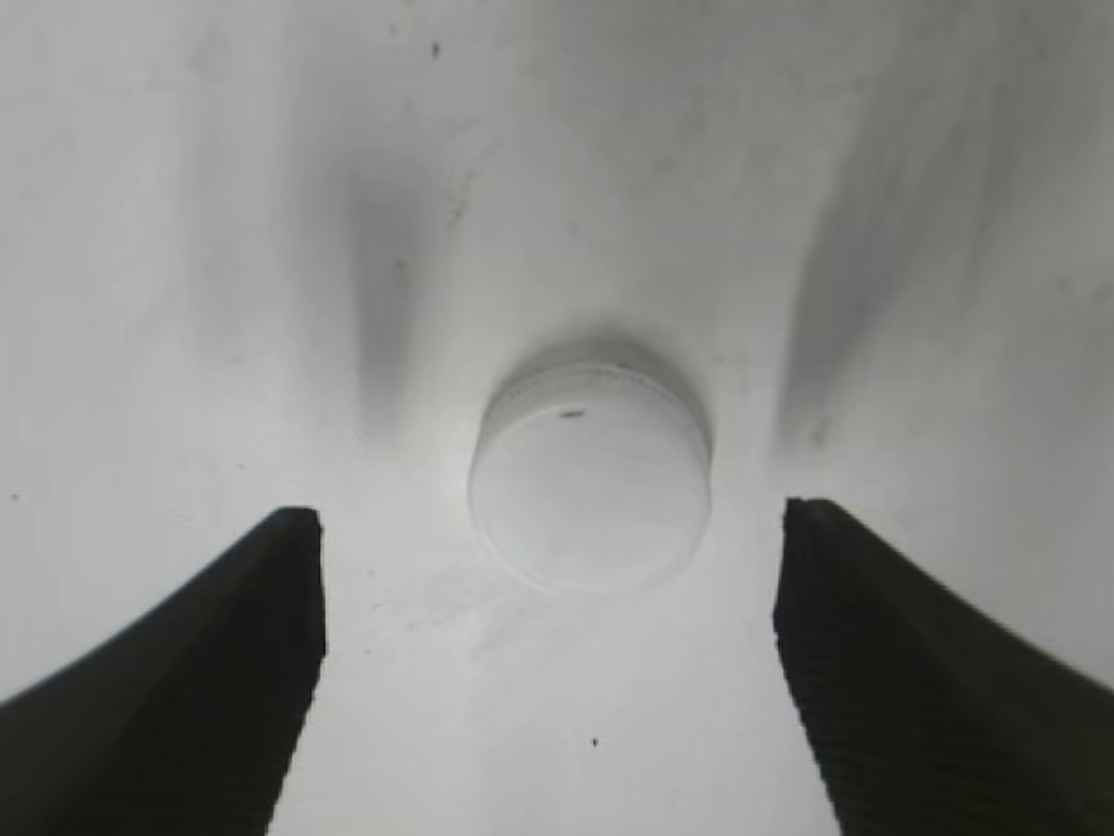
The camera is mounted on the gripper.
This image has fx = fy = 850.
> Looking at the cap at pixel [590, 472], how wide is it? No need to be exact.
4 cm
